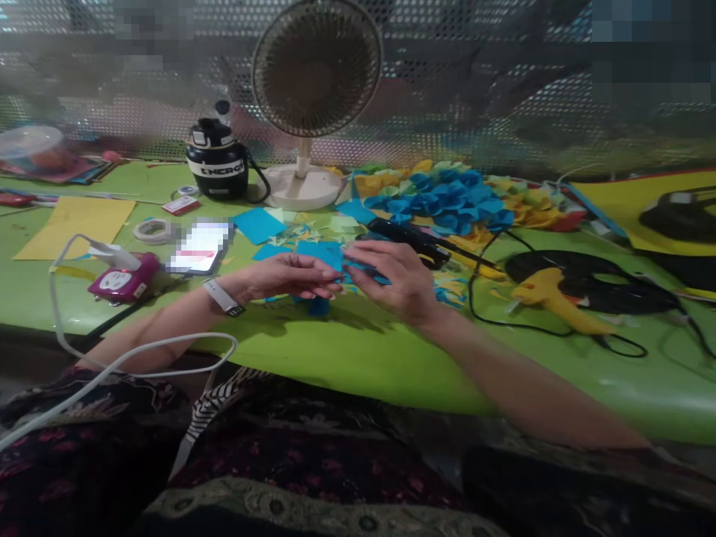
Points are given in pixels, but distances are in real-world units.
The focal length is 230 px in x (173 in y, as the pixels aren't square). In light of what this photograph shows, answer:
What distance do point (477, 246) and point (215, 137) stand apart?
0.529m

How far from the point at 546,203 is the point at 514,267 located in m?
0.212

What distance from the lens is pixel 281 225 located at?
417 millimetres

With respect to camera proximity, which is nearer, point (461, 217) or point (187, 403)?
point (187, 403)

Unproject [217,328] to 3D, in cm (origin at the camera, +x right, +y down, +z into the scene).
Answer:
(-18.2, 10.8, 26.8)

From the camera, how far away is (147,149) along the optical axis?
0.508 m

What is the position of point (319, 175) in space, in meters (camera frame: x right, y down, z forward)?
(-0.086, -0.278, 0.531)

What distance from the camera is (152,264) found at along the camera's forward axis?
11.02 inches

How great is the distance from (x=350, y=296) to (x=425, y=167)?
454mm

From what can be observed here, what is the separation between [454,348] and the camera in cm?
29.0

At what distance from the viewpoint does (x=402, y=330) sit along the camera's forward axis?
35.1 cm

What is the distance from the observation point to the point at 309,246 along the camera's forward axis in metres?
0.416

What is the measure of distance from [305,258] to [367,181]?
1.277 ft

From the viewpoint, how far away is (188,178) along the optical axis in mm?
480

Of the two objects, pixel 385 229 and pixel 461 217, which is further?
pixel 461 217

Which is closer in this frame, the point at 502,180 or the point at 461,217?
the point at 461,217

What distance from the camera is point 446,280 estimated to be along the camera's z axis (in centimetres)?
44.4

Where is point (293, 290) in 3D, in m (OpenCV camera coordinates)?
(-0.080, 0.038, 0.294)

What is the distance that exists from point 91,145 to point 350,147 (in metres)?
0.747

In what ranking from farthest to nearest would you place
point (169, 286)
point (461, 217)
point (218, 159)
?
point (461, 217) > point (218, 159) > point (169, 286)

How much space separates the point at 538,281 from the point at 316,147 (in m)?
0.660

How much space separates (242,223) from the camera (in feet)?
1.357

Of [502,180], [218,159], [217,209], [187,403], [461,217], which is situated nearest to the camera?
[187,403]
